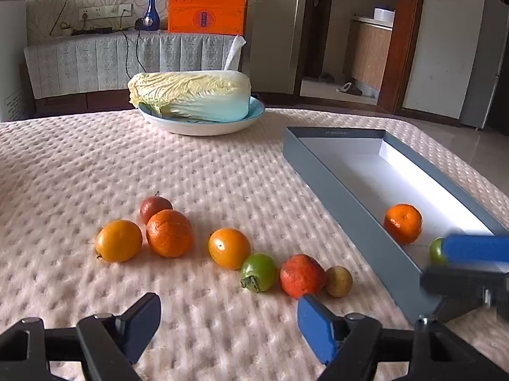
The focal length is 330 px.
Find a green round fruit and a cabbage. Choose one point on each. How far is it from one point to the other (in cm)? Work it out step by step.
Green round fruit: at (258, 270), depth ≈ 23.3 cm
Cabbage: at (200, 95), depth ≈ 46.6 cm
Difference across the image ≈ 23.5 cm
Depth difference = 46.6 - 23.3 = 23.3 cm
Distance = √(difference across the image² + depth difference²) = √(23.5² + 23.3²) = 33.1 cm
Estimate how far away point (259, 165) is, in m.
0.41
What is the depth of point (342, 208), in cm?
30.7
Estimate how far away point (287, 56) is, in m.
2.04
